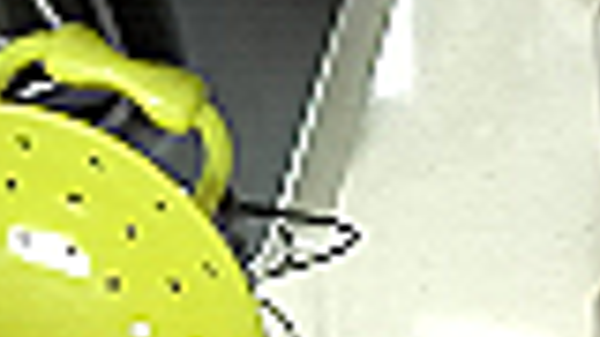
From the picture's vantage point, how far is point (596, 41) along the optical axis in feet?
2.218

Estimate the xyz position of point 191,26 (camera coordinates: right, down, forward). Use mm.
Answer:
(-68, -90, 418)

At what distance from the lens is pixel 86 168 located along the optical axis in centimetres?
13.2

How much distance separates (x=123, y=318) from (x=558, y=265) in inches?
27.74

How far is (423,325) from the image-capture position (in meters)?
0.831

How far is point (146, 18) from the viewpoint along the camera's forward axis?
421 mm

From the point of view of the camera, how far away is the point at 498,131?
2.410 ft

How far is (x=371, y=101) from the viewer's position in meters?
0.742

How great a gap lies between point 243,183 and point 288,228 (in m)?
0.048

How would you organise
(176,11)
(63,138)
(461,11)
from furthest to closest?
(461,11)
(176,11)
(63,138)

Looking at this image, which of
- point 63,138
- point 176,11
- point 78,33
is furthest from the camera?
point 176,11

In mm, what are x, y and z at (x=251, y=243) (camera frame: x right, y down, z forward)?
(-32, 48, 444)

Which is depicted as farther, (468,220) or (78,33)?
(468,220)

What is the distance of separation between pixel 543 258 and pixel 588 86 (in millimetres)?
188

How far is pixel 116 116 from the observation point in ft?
1.401

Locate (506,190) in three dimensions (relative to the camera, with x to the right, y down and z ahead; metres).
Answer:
(0.207, 0.022, 0.756)

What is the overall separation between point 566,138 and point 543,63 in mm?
80

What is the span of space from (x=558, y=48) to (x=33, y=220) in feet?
2.111

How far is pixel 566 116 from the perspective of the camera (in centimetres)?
72.0

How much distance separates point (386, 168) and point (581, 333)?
268mm

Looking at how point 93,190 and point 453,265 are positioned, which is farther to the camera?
point 453,265

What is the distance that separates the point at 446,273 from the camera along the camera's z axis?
80.2cm

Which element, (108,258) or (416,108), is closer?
(108,258)
